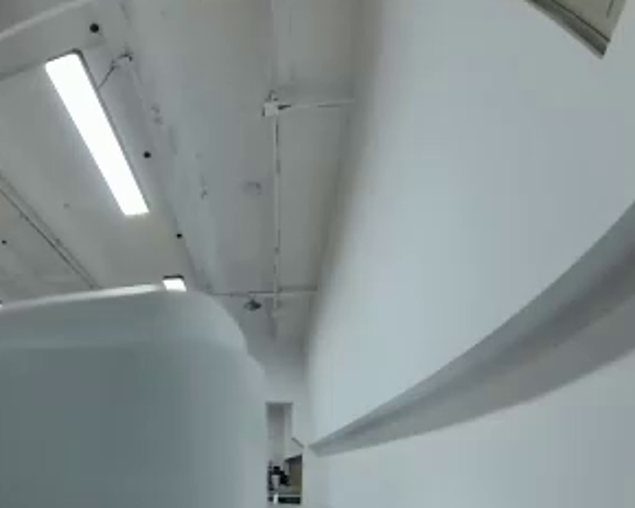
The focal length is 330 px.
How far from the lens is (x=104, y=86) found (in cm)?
180.0

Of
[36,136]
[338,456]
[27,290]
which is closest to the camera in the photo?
[36,136]

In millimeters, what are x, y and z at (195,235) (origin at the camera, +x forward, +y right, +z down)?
(2998, -1101, -203)

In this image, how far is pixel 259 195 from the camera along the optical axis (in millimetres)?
2741

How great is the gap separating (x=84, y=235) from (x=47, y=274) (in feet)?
4.59

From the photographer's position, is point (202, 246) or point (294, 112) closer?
point (294, 112)

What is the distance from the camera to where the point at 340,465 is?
104.89 inches

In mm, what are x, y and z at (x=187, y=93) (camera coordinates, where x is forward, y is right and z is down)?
(1912, -715, -1022)

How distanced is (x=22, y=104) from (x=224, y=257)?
2.27m

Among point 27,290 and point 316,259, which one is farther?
point 27,290

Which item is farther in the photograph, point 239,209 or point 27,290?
point 27,290

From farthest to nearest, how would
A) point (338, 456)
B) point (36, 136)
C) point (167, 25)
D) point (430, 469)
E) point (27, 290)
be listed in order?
1. point (27, 290)
2. point (338, 456)
3. point (36, 136)
4. point (167, 25)
5. point (430, 469)

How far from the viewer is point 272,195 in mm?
2765

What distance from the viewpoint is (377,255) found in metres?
1.68

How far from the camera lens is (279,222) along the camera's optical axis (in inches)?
104.52

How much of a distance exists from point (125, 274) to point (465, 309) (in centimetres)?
372.3

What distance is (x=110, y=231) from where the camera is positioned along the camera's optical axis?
2.92 m

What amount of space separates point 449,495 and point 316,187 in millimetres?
1964

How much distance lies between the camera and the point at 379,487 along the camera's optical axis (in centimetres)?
170.8

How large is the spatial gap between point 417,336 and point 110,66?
2173 millimetres

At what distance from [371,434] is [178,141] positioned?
7.661 feet

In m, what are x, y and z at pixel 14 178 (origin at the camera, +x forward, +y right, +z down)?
(2.012, -2.383, -0.796)

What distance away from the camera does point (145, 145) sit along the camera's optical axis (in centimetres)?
222.4
